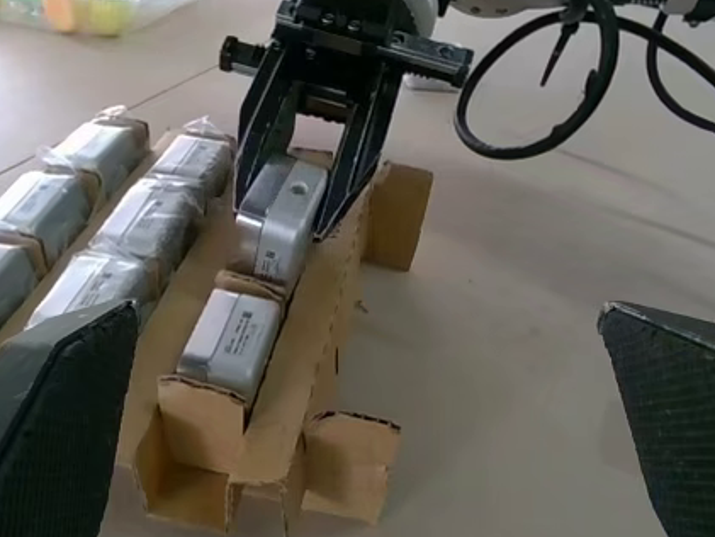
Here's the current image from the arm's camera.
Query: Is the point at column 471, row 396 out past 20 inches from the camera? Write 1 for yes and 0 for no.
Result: 0
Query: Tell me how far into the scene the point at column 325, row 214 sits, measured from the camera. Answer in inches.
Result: 8.9
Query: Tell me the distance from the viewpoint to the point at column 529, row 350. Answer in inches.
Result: 10.9
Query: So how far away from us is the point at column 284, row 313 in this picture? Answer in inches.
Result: 8.8
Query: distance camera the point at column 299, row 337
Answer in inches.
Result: 8.5
